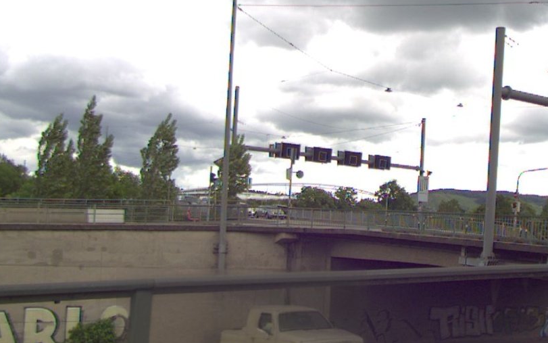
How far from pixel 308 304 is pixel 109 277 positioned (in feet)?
36.8

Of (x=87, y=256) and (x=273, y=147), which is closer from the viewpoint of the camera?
(x=87, y=256)

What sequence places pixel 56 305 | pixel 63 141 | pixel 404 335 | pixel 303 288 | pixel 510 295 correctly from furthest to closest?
1. pixel 63 141
2. pixel 510 295
3. pixel 404 335
4. pixel 303 288
5. pixel 56 305

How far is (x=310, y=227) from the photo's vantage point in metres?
36.3

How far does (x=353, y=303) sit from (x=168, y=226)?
1179 centimetres

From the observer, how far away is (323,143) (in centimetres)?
5793

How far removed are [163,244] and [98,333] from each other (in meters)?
5.19

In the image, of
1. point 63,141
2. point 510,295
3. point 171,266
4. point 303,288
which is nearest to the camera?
point 171,266

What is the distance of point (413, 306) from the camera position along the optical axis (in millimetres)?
40663

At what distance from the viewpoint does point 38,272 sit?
32.0 m

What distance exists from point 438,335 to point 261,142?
72.8 ft

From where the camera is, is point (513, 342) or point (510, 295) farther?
point (510, 295)

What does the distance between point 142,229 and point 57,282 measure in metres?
4.59

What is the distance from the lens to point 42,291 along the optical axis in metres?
32.0

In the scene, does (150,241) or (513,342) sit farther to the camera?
(513,342)

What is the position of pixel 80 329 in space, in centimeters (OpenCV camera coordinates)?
(-910, 720, 3218)

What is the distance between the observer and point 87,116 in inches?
1968

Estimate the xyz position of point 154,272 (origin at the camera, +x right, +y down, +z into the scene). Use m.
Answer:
(-6.00, 4.94, 34.14)

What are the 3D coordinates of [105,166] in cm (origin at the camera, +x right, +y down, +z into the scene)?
(-1215, -27, 4988)

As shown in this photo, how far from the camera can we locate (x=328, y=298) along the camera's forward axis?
3803 cm

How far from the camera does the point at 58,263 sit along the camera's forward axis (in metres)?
32.3

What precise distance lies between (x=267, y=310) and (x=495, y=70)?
729 inches

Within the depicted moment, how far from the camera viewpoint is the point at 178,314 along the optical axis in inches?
1362
